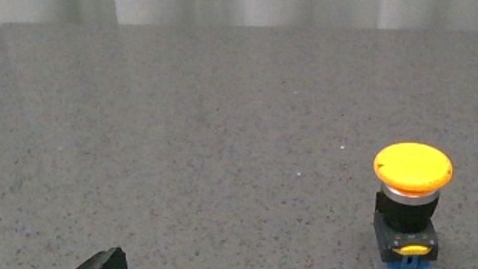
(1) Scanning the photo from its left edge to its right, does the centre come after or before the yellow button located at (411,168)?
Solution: before
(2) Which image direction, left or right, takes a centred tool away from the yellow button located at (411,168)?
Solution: left
